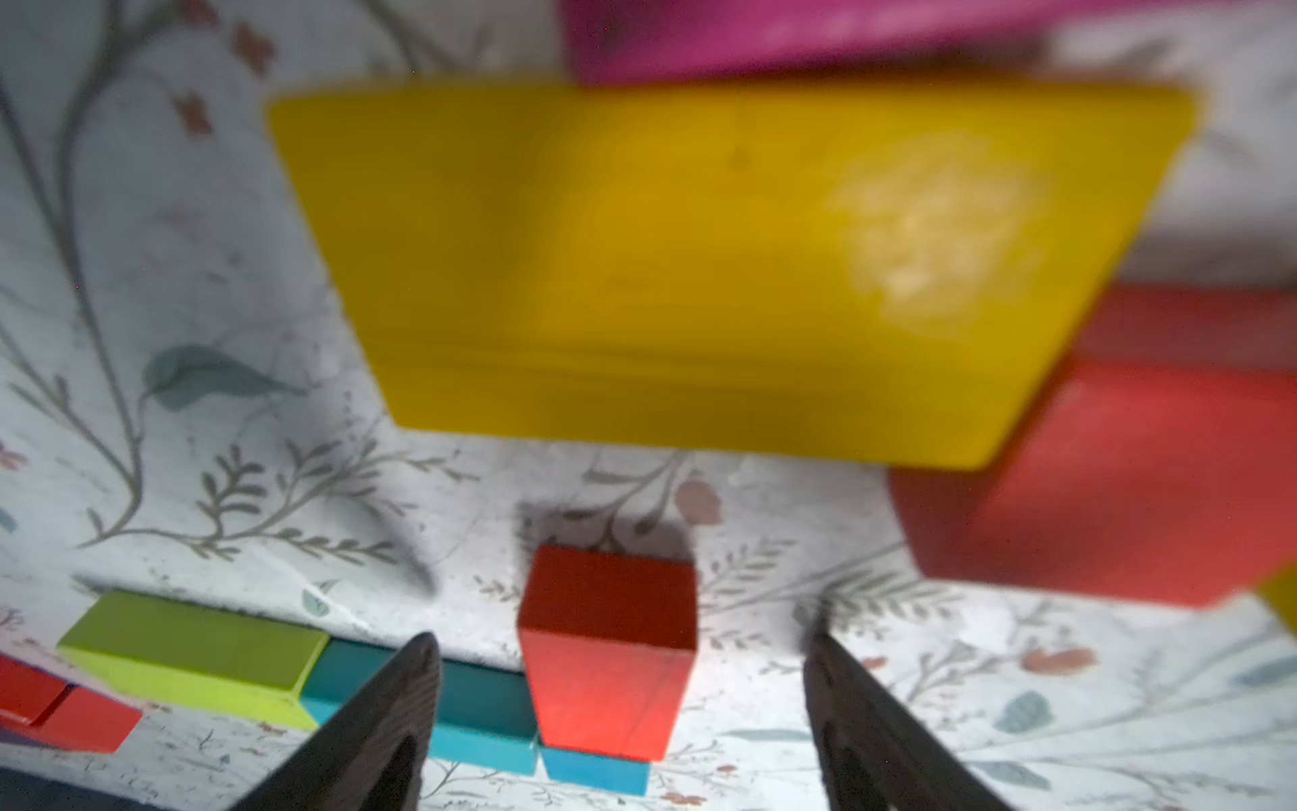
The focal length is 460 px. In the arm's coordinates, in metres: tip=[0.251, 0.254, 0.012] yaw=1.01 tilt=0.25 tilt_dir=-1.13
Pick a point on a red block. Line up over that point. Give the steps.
Red block: pixel (606, 688)
Where the gripper would land: (631, 656)
Error right in the image ≈ -0.003 m
Error up in the image ≈ 0.007 m (measured parallel to the ground, though from here the point appears below the landing spot)
Image right, in the arm's axes = (cos(yaw), sin(yaw)) = (cos(1.01), sin(1.01)) = (0.532, 0.847)
Image up, in the arm's axes = (-sin(yaw), cos(yaw)) = (-0.847, 0.532)
Move = error right × image right + error up × image up = -0.003 × (0.532, 0.847) + 0.007 × (-0.847, 0.532) = (-0.008, 0.001) m
New position = tip + move = (0.251, 0.254) + (-0.008, 0.001) = (0.243, 0.255) m
Length of the move = √((-0.008)² + 0.001²) = 0.008 m
Lined up before the move (within 0.02 m)? 0.008 < 0.02, so yes
